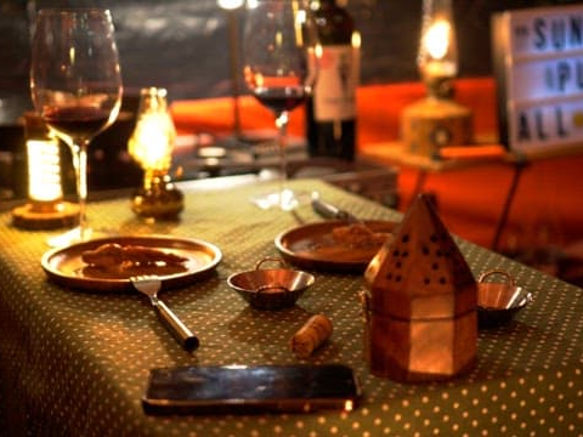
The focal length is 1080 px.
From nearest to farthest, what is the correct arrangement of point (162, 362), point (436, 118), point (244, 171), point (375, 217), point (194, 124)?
point (162, 362) → point (375, 217) → point (244, 171) → point (436, 118) → point (194, 124)

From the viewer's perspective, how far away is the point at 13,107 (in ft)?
7.87

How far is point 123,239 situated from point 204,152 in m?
1.17

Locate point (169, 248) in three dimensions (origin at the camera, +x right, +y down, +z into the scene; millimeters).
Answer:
(-172, 42, 1521)

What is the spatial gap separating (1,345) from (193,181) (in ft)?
2.61

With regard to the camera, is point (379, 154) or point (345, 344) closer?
point (345, 344)

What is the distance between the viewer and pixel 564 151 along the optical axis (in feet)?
11.1

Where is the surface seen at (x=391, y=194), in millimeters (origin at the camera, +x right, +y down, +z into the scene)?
(228, -54, 2451)

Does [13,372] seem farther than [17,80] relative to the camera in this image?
No

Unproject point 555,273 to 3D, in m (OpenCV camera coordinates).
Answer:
(0.84, 0.18, 3.43)

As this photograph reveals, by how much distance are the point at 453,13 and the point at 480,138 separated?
1.60 m

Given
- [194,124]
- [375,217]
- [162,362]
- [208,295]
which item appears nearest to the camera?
[162,362]

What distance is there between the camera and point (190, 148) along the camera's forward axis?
3.23 meters

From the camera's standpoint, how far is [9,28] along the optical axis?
3752 mm

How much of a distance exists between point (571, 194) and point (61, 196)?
357cm

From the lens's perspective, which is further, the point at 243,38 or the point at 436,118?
the point at 436,118

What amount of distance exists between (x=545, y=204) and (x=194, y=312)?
3.68m

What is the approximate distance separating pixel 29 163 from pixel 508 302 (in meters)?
0.92

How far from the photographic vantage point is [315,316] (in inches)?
45.7

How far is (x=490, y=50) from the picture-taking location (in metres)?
5.23

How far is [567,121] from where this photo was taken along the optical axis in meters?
3.42

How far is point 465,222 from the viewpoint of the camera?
449 cm

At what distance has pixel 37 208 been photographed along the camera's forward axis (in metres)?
1.73
